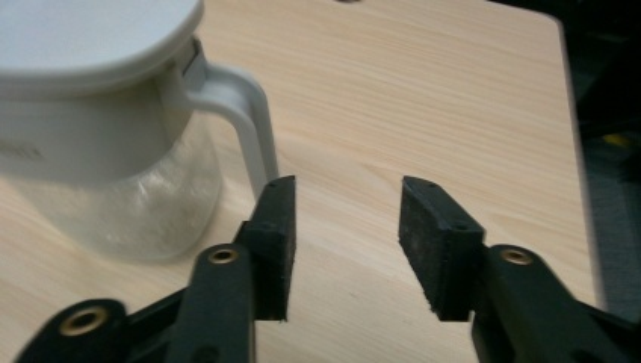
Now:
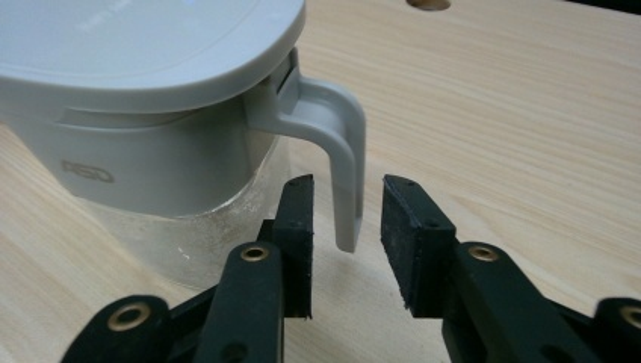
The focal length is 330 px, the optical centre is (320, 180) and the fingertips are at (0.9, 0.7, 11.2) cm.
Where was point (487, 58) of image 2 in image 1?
[397, 44]
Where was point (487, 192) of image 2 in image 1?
[393, 159]
